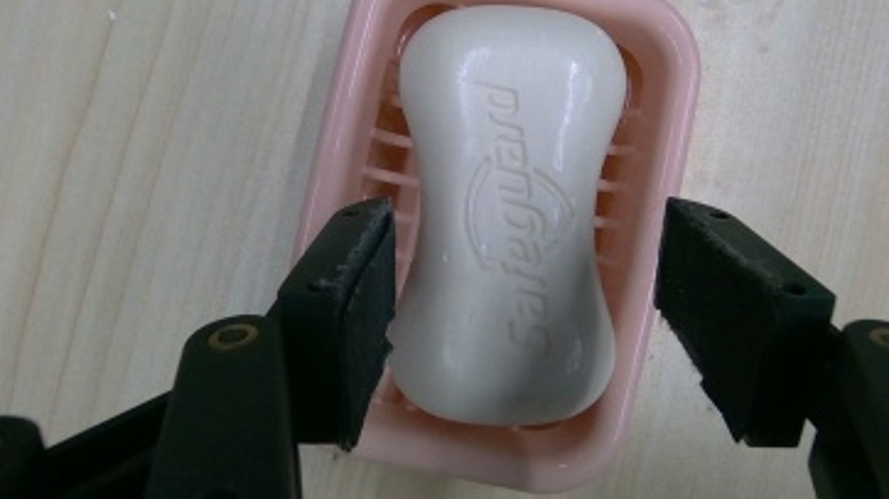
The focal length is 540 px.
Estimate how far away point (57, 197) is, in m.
0.151
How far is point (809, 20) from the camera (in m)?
0.160
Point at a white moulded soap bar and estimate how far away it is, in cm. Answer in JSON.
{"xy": [509, 215], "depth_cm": 10.9}
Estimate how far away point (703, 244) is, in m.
0.085
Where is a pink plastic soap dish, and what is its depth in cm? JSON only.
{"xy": [679, 82], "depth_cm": 12.6}
